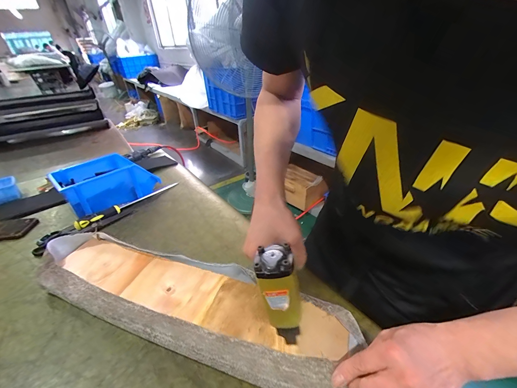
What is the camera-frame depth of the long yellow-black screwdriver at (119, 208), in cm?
70.0
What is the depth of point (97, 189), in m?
0.654
